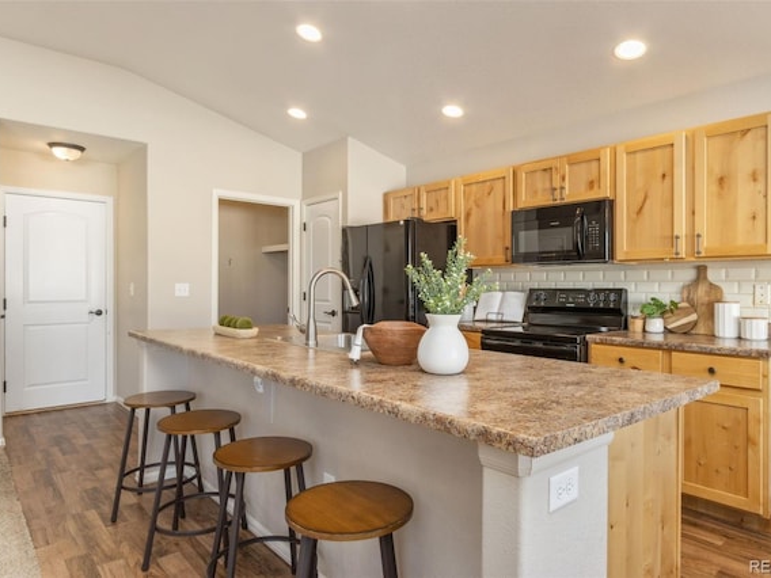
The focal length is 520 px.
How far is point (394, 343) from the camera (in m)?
1.71
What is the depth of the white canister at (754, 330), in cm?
281.4
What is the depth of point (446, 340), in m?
1.53
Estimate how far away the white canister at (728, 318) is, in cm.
293.0
